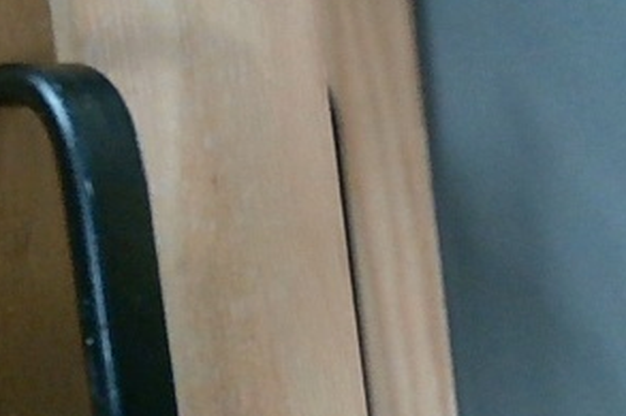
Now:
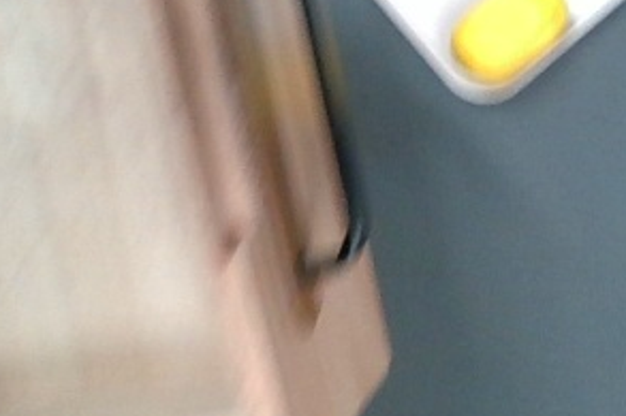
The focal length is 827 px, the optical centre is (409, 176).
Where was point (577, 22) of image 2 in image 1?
out of view
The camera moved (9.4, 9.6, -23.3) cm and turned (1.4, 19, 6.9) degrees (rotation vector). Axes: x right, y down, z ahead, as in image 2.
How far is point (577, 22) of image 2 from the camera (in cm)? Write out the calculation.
Same point in image 1: out of view, so can't triangulate
Depth ≈ 55.9 cm
